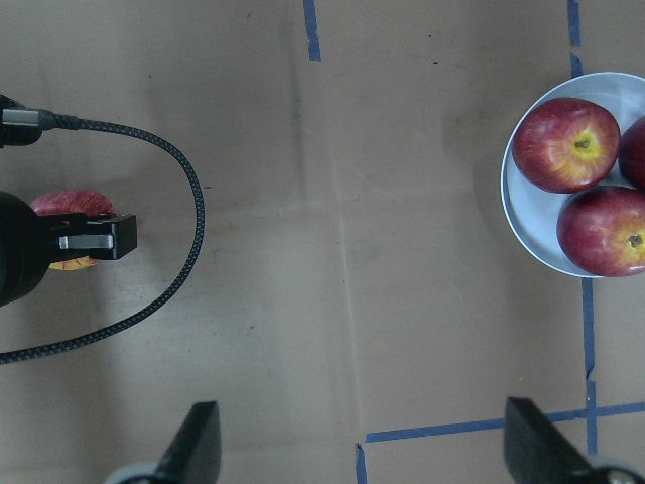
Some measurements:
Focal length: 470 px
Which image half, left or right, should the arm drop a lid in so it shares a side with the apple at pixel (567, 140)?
Right.
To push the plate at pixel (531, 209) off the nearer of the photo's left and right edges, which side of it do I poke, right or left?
Left.
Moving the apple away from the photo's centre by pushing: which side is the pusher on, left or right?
Left.
